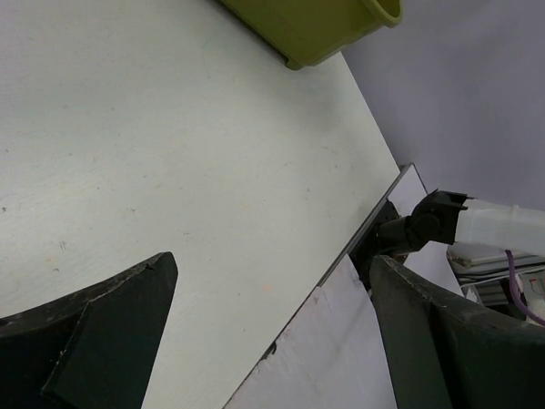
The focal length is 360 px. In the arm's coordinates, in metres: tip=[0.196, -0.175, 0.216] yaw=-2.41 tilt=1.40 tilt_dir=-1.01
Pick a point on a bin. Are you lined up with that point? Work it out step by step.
Bin: pixel (307, 31)
Spot straight below the gripper: (96, 318)
Error right in the image ~ 0.155 m
Error up in the image ~ 0.394 m
Image right, in the arm's axes = (cos(yaw), sin(yaw)) = (cos(-2.41), sin(-2.41)) = (-0.744, -0.668)
Image up, in the arm's axes = (-sin(yaw), cos(yaw)) = (0.668, -0.744)
Move = error right * image right + error up * image up = 0.155 * (-0.744, -0.668) + 0.394 * (0.668, -0.744) = (0.148, -0.397) m
Goal = tip + move = (0.196, -0.175) + (0.148, -0.397) = (0.344, -0.572) m
Length of the move = sqrt(0.148**2 + (-0.397)**2) = 0.424 m
Lined up (within 0.02 m)? 0.424 >= 0.02, so no
